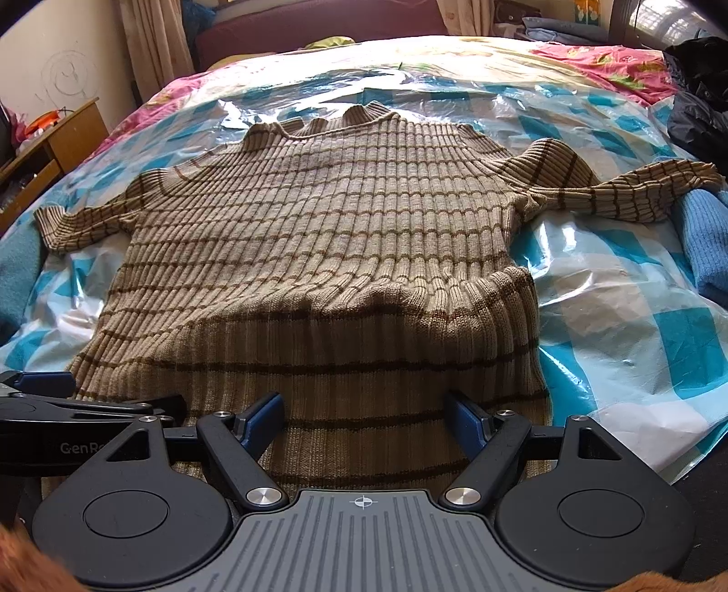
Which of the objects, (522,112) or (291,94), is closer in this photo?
(522,112)

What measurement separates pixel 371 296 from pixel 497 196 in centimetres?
15.7

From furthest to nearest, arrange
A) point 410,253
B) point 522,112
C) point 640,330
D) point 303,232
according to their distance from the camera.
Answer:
point 522,112 > point 303,232 > point 410,253 > point 640,330

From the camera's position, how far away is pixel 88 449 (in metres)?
0.099

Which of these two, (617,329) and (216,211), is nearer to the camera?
(617,329)

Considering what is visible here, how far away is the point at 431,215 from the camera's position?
24.4 centimetres

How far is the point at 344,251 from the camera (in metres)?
0.228

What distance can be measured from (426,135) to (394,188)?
4.18 inches

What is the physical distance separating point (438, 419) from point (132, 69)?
2.856 metres

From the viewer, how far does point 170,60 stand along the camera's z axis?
4.909 feet

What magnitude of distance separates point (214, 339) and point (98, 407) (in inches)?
3.03

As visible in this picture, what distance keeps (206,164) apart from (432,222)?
301mm

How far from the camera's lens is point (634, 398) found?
0.128m

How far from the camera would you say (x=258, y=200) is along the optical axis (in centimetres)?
29.9

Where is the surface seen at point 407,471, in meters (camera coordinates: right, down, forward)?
(0.020, 0.073, 0.146)

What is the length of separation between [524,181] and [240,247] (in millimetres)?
241

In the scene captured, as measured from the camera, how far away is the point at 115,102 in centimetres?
149.7

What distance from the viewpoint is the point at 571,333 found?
16.8 centimetres

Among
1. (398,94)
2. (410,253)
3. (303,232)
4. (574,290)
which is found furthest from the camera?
(398,94)

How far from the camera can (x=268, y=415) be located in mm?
110

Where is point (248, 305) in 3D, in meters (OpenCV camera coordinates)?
(-0.062, -0.005, 0.174)

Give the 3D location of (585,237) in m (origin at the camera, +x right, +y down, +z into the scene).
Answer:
(0.158, -0.055, 0.202)

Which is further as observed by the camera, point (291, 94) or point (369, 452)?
point (291, 94)
